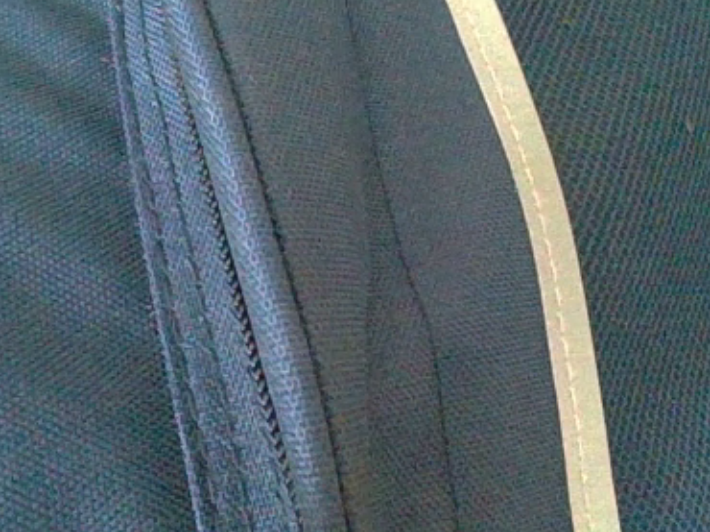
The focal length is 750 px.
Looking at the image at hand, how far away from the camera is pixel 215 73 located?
9.4 cm

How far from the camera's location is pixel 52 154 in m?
0.119

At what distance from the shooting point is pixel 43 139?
11.9 centimetres

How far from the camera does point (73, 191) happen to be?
0.386 feet

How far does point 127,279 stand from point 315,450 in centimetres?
4.9

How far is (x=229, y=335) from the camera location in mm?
89

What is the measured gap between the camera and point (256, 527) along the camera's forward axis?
87 mm

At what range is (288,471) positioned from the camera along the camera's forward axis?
0.264 feet

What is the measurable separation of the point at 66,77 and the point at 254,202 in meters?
0.056

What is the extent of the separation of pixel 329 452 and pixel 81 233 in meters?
0.058

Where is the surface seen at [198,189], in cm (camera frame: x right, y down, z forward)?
(-2.0, -1.0, 9.5)

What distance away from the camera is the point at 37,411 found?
0.342 feet

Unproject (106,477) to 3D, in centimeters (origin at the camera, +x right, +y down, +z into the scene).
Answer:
(-3.5, 3.0, 10.3)

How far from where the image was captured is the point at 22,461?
10.1 cm

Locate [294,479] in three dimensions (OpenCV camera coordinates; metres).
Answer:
(-0.007, 0.023, 0.080)
